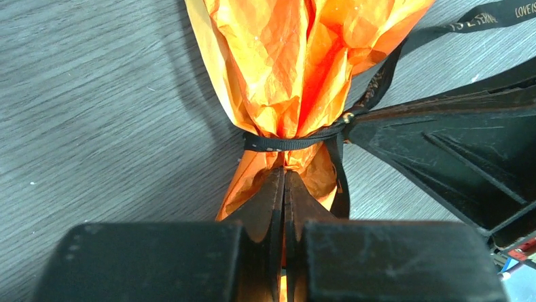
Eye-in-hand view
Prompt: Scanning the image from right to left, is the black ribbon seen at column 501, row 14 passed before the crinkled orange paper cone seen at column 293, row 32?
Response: Yes.

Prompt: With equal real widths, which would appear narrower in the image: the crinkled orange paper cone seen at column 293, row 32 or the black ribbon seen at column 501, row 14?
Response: The black ribbon.

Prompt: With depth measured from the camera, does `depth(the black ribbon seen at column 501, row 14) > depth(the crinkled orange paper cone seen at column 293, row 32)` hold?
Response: Yes.

